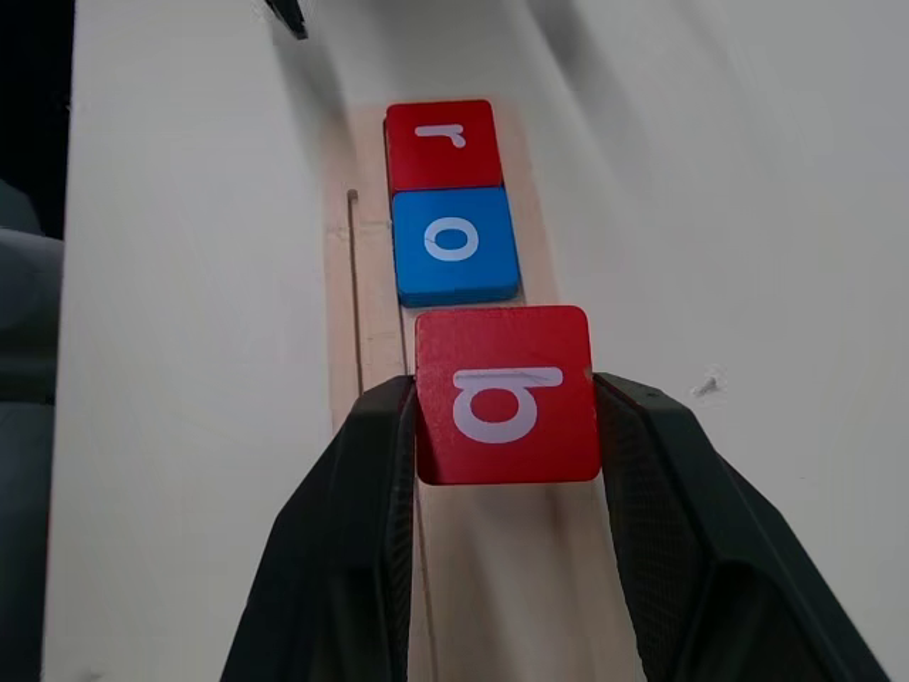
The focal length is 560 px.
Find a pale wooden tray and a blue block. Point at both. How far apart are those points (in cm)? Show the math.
Pale wooden tray: pixel (519, 603), depth ≈ 11.5 cm
Blue block: pixel (456, 255), depth ≈ 13.2 cm
Difference across the image ≈ 7.5 cm
Depth difference = 13.2 − 11.5 = 1.7 cm
Distance = √(difference across the image² + depth difference²) = √(7.5² + 1.7²) = 7.7 cm
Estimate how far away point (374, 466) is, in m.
0.071
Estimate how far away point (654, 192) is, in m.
0.154
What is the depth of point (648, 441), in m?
0.074
